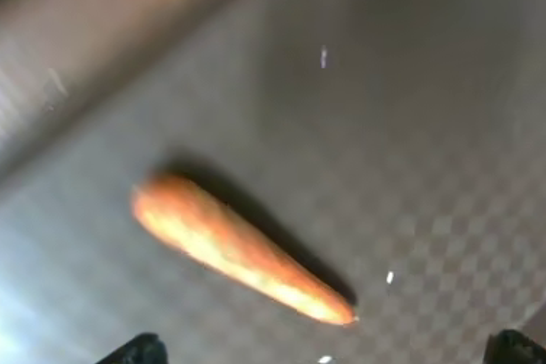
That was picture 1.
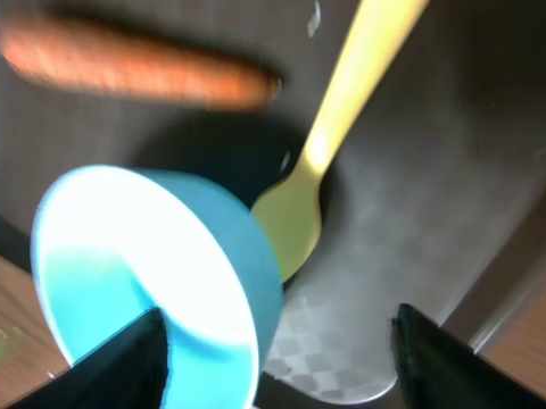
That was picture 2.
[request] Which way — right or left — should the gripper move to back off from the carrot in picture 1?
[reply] right
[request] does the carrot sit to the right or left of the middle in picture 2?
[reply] left
